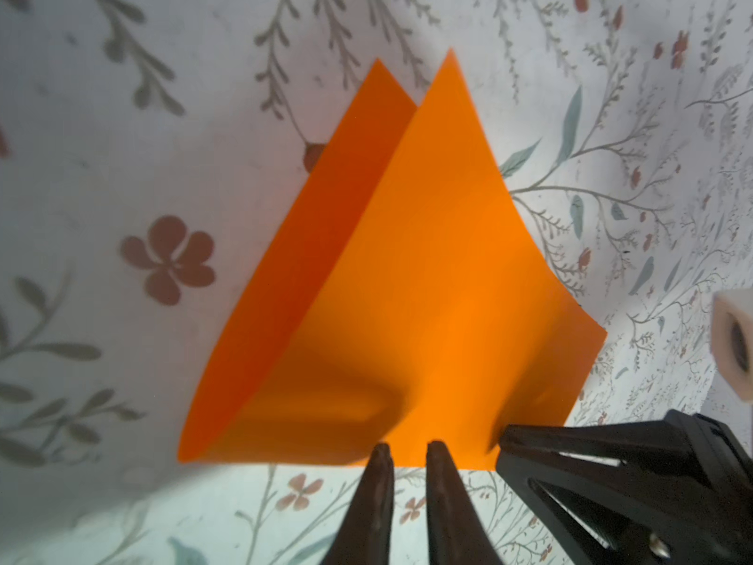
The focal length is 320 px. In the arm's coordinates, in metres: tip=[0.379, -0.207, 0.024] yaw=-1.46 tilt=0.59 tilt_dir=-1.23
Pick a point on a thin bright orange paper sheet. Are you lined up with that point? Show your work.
Thin bright orange paper sheet: pixel (407, 330)
Going straight down, the gripper lands at: (380, 420)
Error right in the picture ≈ 0.010 m
Error up in the picture ≈ 0.030 m
Picture right, in the arm's axes = (cos(yaw), sin(yaw)) = (cos(-1.46), sin(-1.46)) = (0.111, -0.994)
Picture up, in the arm's axes = (-sin(yaw), cos(yaw)) = (0.994, 0.111)
Move = error right · picture right + error up · picture up = 0.010 · (0.111, -0.994) + 0.030 · (0.994, 0.111) = (0.031, -0.007) m
Target = tip + move = (0.379, -0.207) + (0.031, -0.007) = (0.410, -0.214) m
Distance to move = √(0.031² + (-0.007)²) = 0.032 m
Lined up (within 0.02 m)? 0.032 ≥ 0.02, so no
